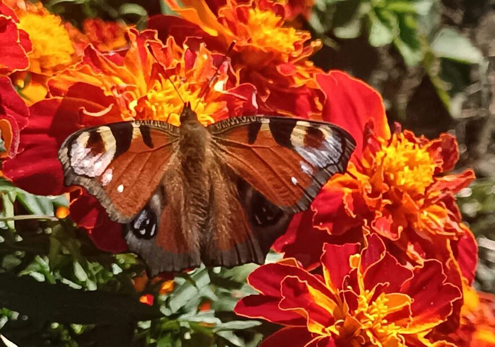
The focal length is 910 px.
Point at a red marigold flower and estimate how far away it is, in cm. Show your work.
Position in the image: (115, 104)
Opposite edges: (14, 182), (219, 54)
Apparent span = √((219 - 14)² + (182 - 54)²) = 242 px
Real span ≈ 4.4 cm
Distance = focal length × real span / apparent span = 910 × 4.4 / 242 = 16.5 cm
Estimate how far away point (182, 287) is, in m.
0.180
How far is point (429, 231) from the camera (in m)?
0.182
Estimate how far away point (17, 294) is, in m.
0.166
